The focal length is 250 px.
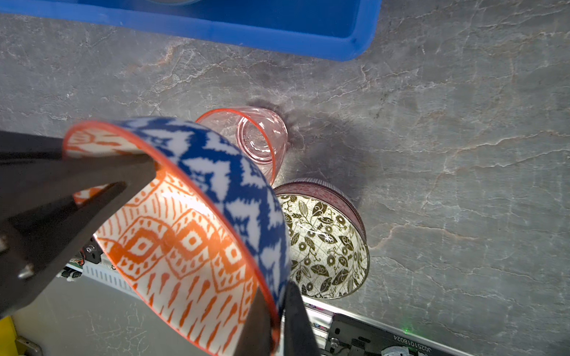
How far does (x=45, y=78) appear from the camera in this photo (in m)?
0.342

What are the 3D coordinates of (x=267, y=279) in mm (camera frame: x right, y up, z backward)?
(-5, -28, -76)

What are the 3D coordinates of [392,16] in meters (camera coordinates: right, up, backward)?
(0.096, 0.137, -0.216)

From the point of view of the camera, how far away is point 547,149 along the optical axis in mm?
226

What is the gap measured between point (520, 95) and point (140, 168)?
0.300 m

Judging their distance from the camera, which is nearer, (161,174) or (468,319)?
(161,174)

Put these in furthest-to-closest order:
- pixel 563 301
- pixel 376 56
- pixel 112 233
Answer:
pixel 563 301, pixel 376 56, pixel 112 233

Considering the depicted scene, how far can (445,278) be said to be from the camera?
0.964 feet

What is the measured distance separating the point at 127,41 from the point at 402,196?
0.369 meters

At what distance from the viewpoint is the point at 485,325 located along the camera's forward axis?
30.3 cm

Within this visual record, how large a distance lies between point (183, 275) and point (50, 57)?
39.4 centimetres

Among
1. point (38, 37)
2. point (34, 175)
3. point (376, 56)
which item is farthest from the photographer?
point (38, 37)

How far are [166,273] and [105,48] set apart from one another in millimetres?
308

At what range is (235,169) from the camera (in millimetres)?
84

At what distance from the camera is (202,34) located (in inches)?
6.53

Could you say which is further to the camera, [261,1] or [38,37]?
[38,37]

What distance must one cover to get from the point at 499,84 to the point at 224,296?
271 millimetres

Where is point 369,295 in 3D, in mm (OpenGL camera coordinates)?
(106, -138, -328)

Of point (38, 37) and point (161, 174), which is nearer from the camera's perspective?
point (161, 174)

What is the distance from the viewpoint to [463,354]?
0.324m

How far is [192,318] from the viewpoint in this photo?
13.7cm

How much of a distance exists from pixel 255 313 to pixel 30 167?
98 millimetres

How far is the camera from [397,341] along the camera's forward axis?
0.339 metres
